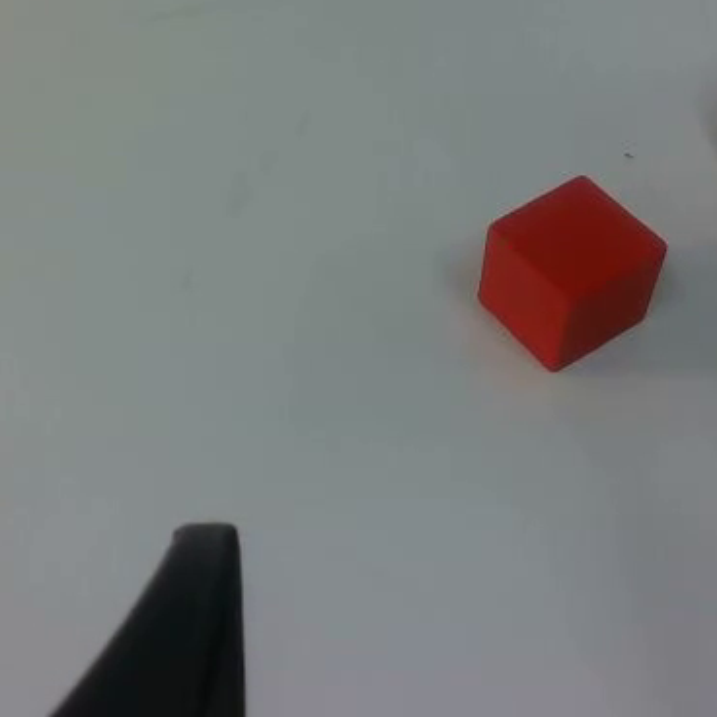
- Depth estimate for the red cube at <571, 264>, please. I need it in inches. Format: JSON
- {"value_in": 17.8}
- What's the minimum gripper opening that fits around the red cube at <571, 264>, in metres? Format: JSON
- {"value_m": 0.065}
